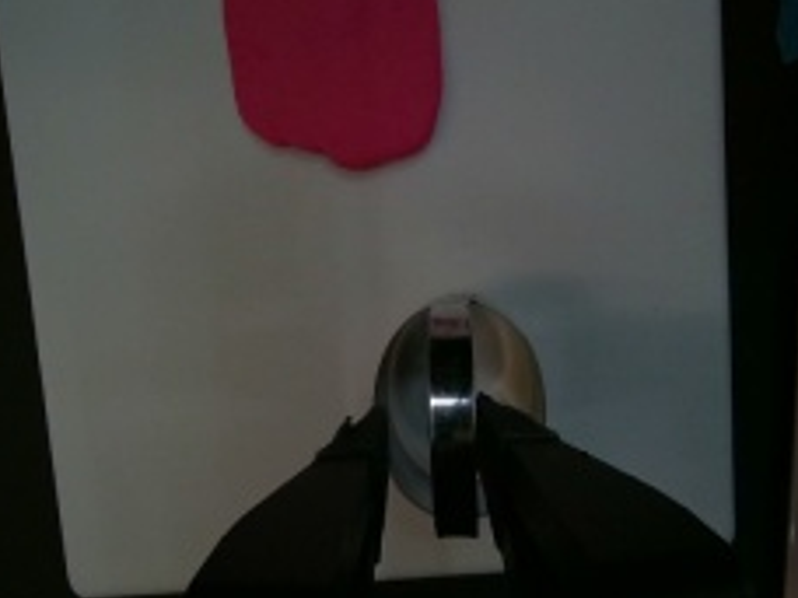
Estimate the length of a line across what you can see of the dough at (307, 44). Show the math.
Real size ≈ 7.6 cm
Opposite edges: (228, 49), (438, 36)
Size in the image = sqrt((438 - 228)^2 + (49 - 36)^2) = 210 px
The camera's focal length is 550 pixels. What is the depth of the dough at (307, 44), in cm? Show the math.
Depth = focal length * real size / size in the image = 550 * 7.6 / 210 = 19.9 cm
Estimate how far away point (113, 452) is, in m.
0.221
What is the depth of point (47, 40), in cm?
20.4
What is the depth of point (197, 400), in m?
0.214
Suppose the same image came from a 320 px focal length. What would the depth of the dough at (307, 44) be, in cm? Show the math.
Depth = focal length * real size / size in the image = 320 * 7.6 / 210 = 11.6 cm
